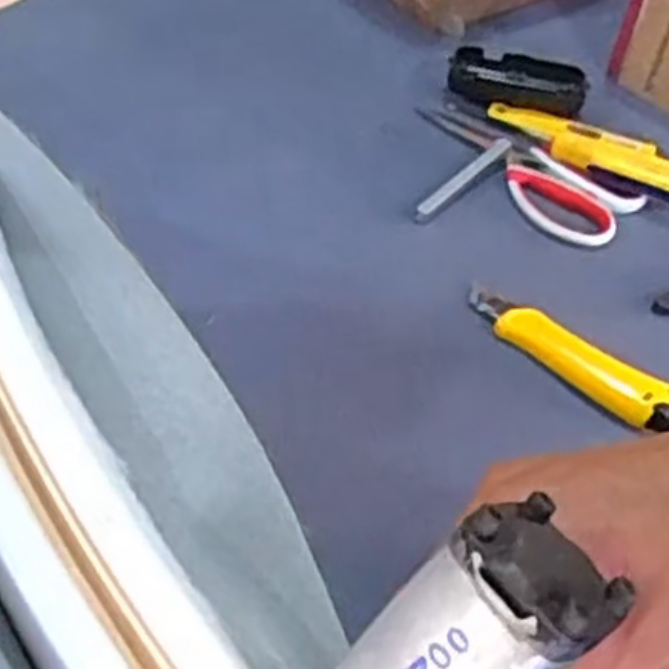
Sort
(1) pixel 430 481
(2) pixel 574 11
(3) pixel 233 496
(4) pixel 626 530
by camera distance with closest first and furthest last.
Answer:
(4) pixel 626 530 → (3) pixel 233 496 → (1) pixel 430 481 → (2) pixel 574 11

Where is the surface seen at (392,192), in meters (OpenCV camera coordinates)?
(0.043, -0.106, 0.775)

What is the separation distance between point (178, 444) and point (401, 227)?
1.284 ft

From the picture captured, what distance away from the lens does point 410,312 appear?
2.331 ft

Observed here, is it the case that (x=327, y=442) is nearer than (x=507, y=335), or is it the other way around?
(x=327, y=442)

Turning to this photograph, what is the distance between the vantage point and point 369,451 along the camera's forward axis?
24.81 inches

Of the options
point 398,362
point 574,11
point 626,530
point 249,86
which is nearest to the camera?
point 626,530

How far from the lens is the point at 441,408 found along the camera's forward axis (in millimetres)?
657

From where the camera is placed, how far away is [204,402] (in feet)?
1.324

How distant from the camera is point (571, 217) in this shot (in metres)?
0.766

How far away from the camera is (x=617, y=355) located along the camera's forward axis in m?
0.689

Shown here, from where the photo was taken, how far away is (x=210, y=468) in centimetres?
39.4

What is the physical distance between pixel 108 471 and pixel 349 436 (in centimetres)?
27.1

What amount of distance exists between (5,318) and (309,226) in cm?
36.3

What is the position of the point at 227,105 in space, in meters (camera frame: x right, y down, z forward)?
(-0.084, -0.180, 0.813)

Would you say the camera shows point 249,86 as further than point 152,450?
Yes

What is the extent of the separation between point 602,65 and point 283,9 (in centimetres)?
27.9

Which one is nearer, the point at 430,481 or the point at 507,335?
the point at 430,481

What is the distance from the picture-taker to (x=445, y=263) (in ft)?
2.426

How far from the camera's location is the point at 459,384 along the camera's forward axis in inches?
26.46

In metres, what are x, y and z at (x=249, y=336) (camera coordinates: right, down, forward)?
(-0.057, 0.002, 0.678)

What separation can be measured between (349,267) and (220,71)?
0.228 m

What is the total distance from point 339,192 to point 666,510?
50.1cm
